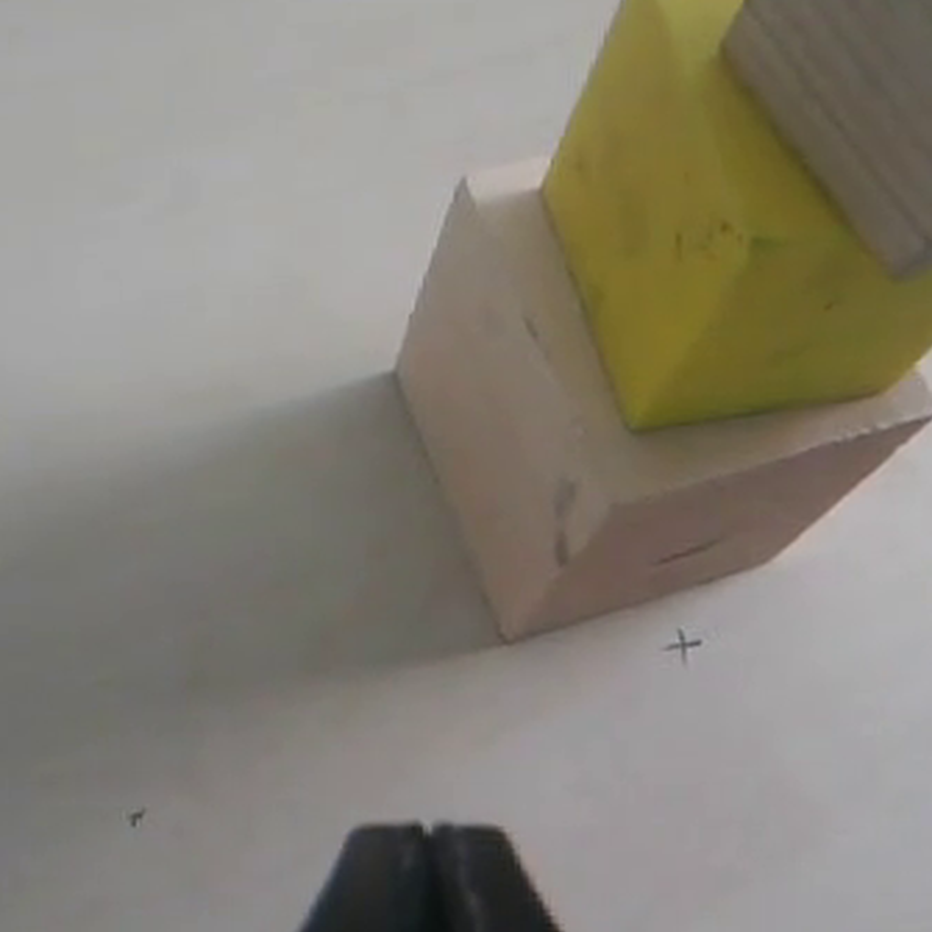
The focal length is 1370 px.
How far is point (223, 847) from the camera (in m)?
0.30
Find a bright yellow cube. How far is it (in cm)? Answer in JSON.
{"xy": [738, 299], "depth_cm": 22.7}
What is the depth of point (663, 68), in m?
0.23
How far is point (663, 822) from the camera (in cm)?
32.1
